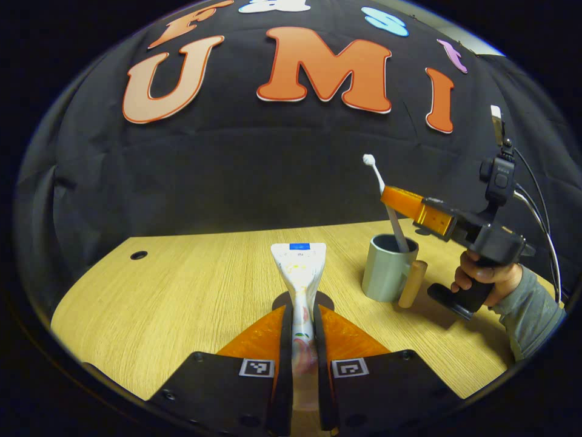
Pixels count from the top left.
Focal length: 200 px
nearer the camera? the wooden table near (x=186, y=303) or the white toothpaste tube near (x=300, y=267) the white toothpaste tube
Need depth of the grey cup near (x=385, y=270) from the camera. ~0.275 m
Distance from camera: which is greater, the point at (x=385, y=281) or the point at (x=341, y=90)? the point at (x=341, y=90)
